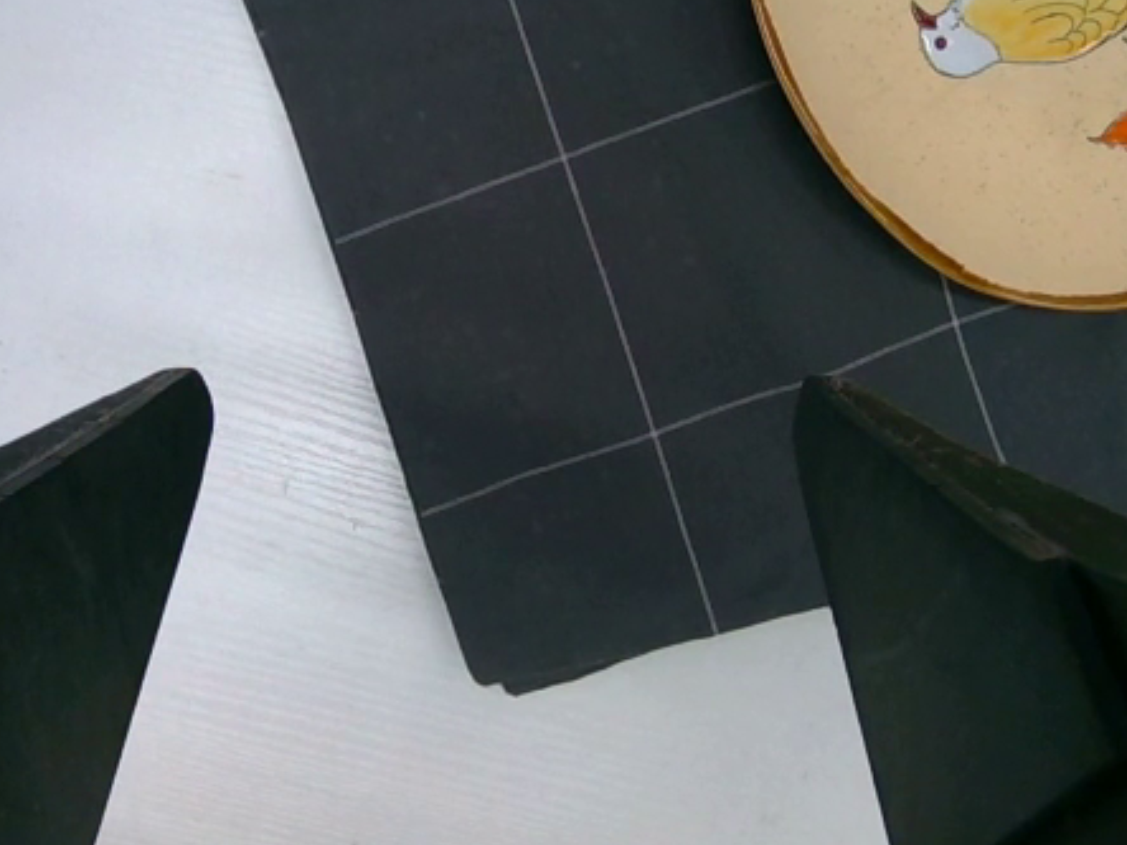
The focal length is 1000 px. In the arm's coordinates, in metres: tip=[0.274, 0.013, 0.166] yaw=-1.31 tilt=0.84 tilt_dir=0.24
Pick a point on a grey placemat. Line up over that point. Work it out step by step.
Grey placemat: at (577, 36)
Where the gripper would land: (509, 315)
Offset right in the picture ≈ 0.020 m
Offset up in the picture ≈ 0.083 m
Picture right, in the arm's axes = (cos(yaw), sin(yaw)) = (cos(-1.31), sin(-1.31)) = (0.258, -0.966)
Picture up, in the arm's axes = (-sin(yaw), cos(yaw)) = (0.966, 0.258)
Move = offset right × picture right + offset up × picture up = 0.020 × (0.258, -0.966) + 0.083 × (0.966, 0.258) = (0.085, 0.002) m
New position = tip + move = (0.274, 0.013) + (0.085, 0.002) = (0.359, 0.015) m
Distance to move = √(0.085² + 0.002²) = 0.085 m
Lined up already (within 0.02 m)? 0.085 ≥ 0.02, so no
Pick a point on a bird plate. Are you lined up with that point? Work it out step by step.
Bird plate: at (1057, 11)
Where the gripper would land: (509, 315)
Offset right in the picture ≈ 0.158 m
Offset up in the picture ≈ 0.090 m
Picture right, in the arm's axes = (cos(yaw), sin(yaw)) = (cos(-1.31), sin(-1.31)) = (0.258, -0.966)
Picture up, in the arm's axes = (-sin(yaw), cos(yaw)) = (0.966, 0.258)
Move = offset right × picture right + offset up × picture up = 0.158 × (0.258, -0.966) + 0.090 × (0.966, 0.258) = (0.128, -0.129) m
New position = tip + move = (0.274, 0.013) + (0.128, -0.129) = (0.402, -0.116) m
Distance to move = √(0.128² + (-0.129)²) = 0.182 m
Lined up (within 0.02 m)? 0.182 ≥ 0.02, so no
